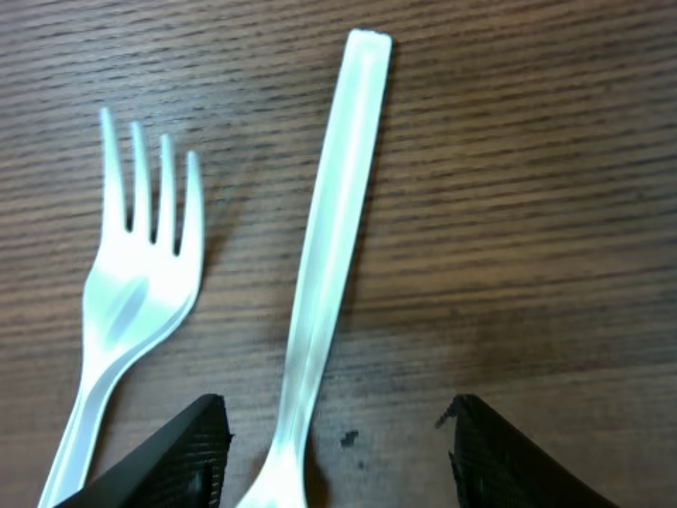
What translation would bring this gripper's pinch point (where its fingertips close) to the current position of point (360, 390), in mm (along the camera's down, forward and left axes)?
(0, 20, -5)

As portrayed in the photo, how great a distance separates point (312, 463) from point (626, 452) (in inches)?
3.08

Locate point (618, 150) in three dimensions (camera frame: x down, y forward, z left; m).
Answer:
(-0.022, 0.094, -0.058)

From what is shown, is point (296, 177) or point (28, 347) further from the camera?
point (28, 347)

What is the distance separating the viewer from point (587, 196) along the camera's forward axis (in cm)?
9.7

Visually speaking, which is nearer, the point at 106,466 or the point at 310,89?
the point at 310,89

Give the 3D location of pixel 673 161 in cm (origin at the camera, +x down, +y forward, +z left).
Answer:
(-1.9, 9.3, -6.9)

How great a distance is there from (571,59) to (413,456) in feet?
0.324

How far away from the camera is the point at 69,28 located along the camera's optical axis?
0.340 feet

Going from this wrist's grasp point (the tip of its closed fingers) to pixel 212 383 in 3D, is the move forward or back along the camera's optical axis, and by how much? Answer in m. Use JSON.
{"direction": "forward", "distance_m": 0.025}

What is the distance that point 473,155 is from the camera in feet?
0.322

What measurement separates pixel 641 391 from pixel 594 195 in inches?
1.90

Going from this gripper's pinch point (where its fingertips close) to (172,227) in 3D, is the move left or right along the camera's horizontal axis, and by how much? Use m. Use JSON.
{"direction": "left", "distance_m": 0.039}

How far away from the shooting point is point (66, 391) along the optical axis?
5.01 inches

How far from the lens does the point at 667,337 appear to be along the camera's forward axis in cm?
10.1

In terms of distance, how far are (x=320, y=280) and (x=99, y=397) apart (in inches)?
2.54

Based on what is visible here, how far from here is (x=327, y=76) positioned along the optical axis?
0.323 ft

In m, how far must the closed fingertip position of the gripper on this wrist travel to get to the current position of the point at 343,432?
0.026

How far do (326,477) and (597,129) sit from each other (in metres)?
0.107

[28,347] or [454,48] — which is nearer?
[454,48]

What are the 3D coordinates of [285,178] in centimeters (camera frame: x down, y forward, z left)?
(-1.7, 10.5, 1.2)

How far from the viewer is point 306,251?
106mm

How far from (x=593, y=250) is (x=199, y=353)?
0.097 metres

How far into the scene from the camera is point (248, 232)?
109 millimetres

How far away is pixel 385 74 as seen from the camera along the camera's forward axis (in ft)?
0.311
